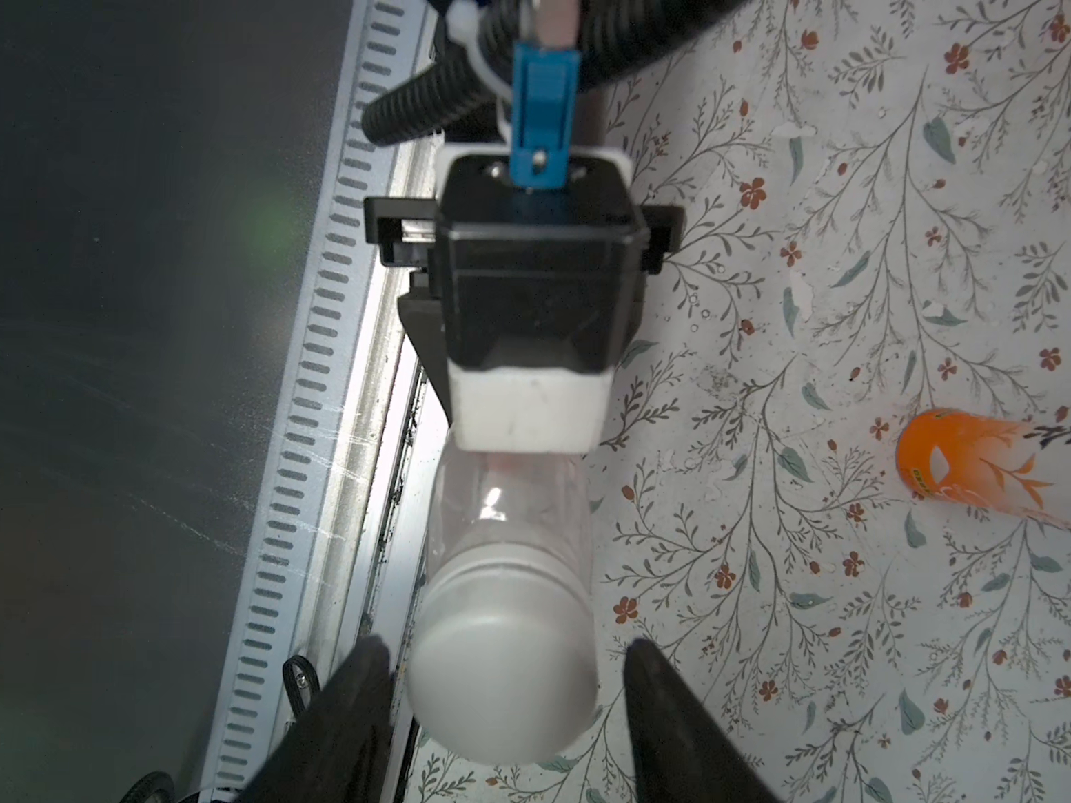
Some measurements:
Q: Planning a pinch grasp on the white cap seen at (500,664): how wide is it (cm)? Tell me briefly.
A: About 3.6 centimeters, judging by the image.
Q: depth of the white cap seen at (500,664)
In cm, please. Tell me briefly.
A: It's about 8.6 centimeters away.
